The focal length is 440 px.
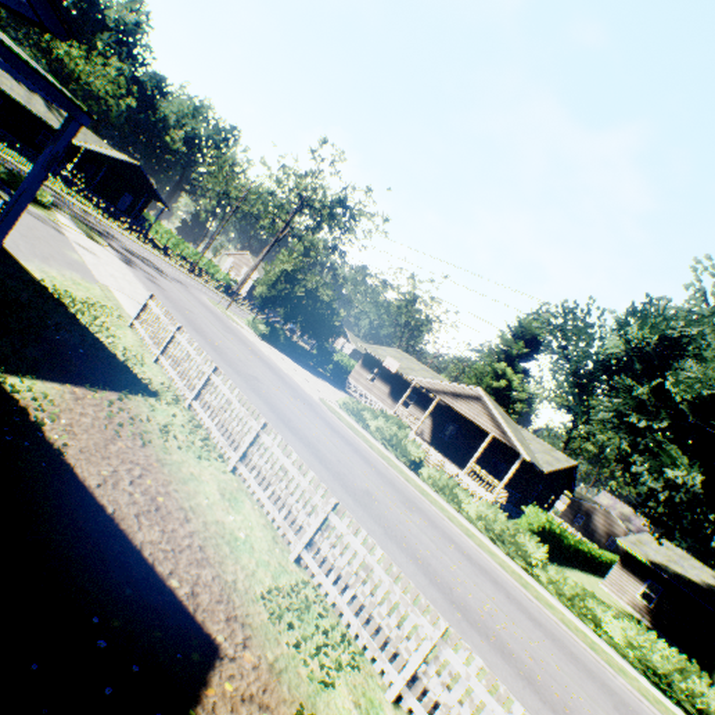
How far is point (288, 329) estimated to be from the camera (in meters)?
65.5

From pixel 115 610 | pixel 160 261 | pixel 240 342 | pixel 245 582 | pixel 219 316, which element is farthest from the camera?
pixel 160 261

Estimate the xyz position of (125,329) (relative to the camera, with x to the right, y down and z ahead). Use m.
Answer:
(-7.23, -0.88, 13.49)

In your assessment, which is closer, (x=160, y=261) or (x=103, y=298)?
(x=103, y=298)

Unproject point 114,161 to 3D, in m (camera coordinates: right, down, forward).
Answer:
(-27.16, -21.82, 48.38)

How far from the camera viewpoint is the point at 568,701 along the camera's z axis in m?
10.0

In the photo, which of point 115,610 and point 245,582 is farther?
point 245,582

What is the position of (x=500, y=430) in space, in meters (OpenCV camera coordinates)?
(9.80, 5.01, 30.93)

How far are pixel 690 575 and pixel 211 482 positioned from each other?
38119mm

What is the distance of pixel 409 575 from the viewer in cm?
1061

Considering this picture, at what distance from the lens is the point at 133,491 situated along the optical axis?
640cm

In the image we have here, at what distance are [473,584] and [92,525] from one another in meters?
11.5

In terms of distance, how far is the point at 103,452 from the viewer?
6769mm

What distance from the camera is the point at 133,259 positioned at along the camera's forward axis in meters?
29.0

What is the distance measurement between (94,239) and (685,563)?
46.5 m

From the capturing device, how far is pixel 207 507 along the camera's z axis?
24.0 feet

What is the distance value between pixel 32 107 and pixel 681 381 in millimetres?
60911

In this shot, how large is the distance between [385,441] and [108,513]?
20850 mm

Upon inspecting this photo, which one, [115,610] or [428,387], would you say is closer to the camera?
[115,610]

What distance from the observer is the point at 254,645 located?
5.27m

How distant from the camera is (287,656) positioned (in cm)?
547

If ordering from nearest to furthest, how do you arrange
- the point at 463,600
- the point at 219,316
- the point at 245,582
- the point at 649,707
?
the point at 245,582 < the point at 463,600 < the point at 649,707 < the point at 219,316

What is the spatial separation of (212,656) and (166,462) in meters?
3.85
